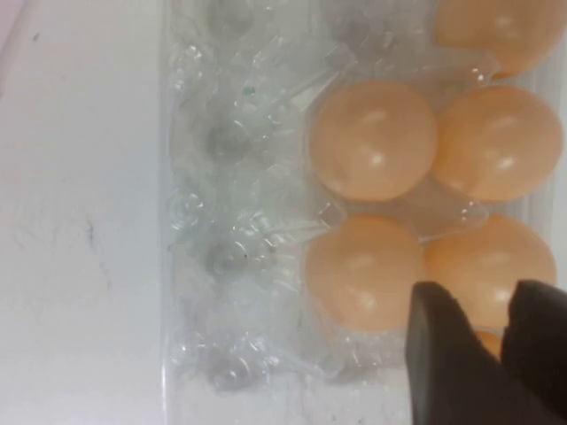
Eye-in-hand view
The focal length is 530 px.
Operator: What distance is the egg box located at 230,177 from the camera at? (in metres) Digits only.
Robot: 0.229
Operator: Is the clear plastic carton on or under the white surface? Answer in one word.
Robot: On
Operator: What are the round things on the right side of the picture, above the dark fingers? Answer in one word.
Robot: Eggs
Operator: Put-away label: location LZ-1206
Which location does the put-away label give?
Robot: LZ-1206
Operator: Camera-to-point at 312,19 range? (in metres) Digits only.
Robot: 0.226
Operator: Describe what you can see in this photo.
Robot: A clear plastic carton lies on a white surface, with brownish-orange eggs in its right-hand part and empty hollows on the left. Two dark gripper fingers reach in from the bottom right corner, close to the eggs.
Operator: Is the point at 552,338 located more distant from the camera compared to the point at 225,153? Yes or no?
Robot: No
